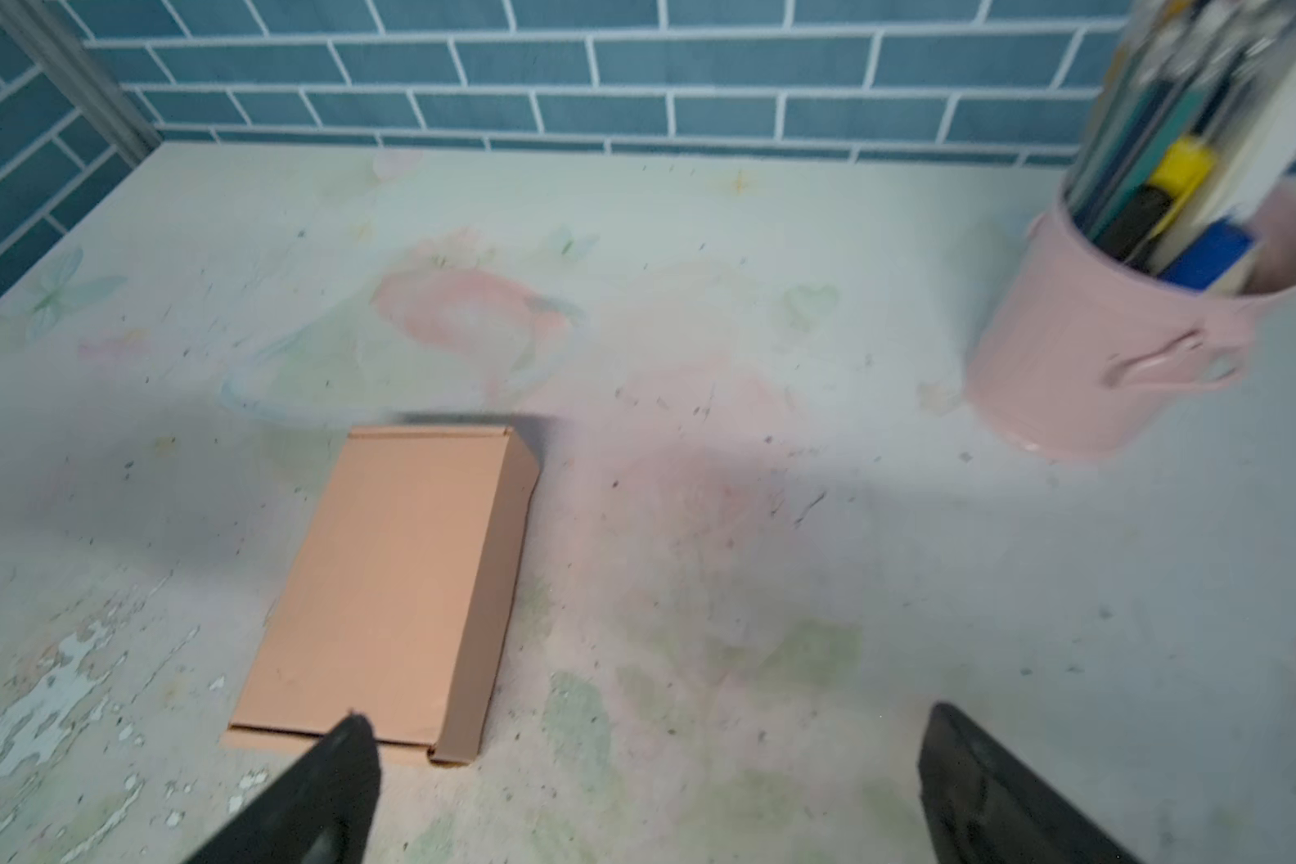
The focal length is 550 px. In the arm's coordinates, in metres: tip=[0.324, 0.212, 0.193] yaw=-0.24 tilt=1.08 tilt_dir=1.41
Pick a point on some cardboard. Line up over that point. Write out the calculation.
Cardboard: at (394, 605)
Going straight down, the gripper lands at: (695, 795)
Gap right in the image ≈ -0.137 m
Gap up in the image ≈ 0.072 m
Image right, in the arm's axes = (cos(yaw), sin(yaw)) = (cos(-0.24), sin(-0.24)) = (0.971, -0.238)
Image up, in the arm's axes = (-sin(yaw), cos(yaw)) = (0.238, 0.971)
Move = gap right × image right + gap up × image up = -0.137 × (0.971, -0.238) + 0.072 × (0.238, 0.971) = (-0.116, 0.103) m
Target = tip + move = (0.324, 0.212) + (-0.116, 0.103) = (0.208, 0.315) m
Distance to move = √((-0.116)² + 0.103²) = 0.155 m
Lined up to begin with (within 0.02 m)? 0.155 ≥ 0.02, so no
